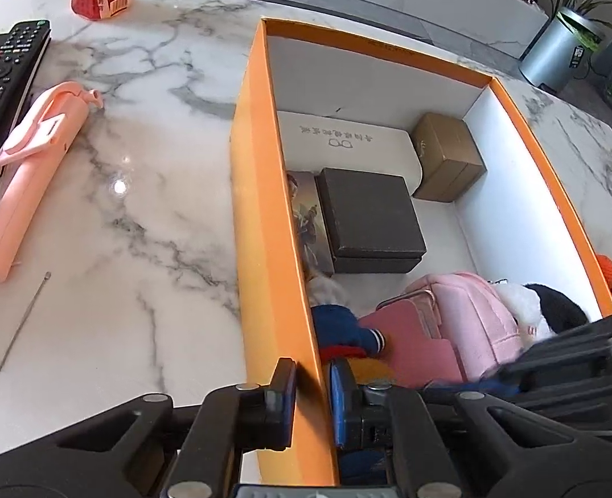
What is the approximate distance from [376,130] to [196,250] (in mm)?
191

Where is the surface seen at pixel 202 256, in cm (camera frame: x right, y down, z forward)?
(-7.1, 0.5, 28.9)

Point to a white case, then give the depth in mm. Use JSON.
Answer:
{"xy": [344, 143], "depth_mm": 343}

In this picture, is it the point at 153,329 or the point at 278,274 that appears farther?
the point at 153,329

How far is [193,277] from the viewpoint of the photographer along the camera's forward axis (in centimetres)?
27.8

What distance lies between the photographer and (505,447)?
0.218 feet

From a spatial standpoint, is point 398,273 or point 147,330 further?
point 398,273

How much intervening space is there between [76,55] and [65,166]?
0.162 m

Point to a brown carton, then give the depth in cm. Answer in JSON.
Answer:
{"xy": [449, 163], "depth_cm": 34.2}

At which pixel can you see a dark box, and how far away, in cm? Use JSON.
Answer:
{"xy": [369, 220], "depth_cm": 30.3}

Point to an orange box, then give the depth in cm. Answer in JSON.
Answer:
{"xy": [258, 206], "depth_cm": 21.2}

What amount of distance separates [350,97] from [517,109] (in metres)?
0.143

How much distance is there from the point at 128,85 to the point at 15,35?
6.00 inches

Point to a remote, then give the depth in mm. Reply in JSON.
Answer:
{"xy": [2, 92], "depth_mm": 274}

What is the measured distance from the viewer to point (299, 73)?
12.33 inches

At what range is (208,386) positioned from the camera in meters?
0.243

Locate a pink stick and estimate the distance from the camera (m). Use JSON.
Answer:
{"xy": [31, 183], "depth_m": 0.250}

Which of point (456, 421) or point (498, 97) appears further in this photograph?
point (498, 97)

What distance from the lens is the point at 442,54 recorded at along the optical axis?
0.593 metres

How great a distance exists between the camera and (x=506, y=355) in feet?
0.700

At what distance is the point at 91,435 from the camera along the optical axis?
0.075 m

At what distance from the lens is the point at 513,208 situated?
0.319 metres

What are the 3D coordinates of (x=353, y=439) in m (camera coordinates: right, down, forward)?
(0.012, 0.048, 0.099)
